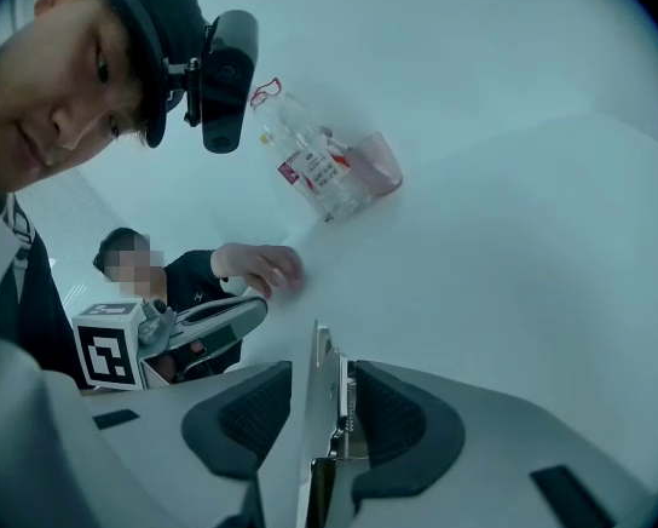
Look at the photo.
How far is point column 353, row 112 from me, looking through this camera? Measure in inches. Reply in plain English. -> In camera coordinates, point column 353, row 112 has a depth of 13.1 inches.
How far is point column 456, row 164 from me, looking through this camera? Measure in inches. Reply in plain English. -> Point column 456, row 164 appears at a camera distance of 10.5 inches.
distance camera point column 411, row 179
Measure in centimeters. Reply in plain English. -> Point column 411, row 179 appears at a camera distance of 33.9 centimeters.
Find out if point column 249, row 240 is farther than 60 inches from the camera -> No.
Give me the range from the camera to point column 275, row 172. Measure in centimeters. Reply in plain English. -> Looking through the camera, point column 275, row 172 is about 50.0 centimeters away.
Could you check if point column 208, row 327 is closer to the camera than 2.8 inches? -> No.
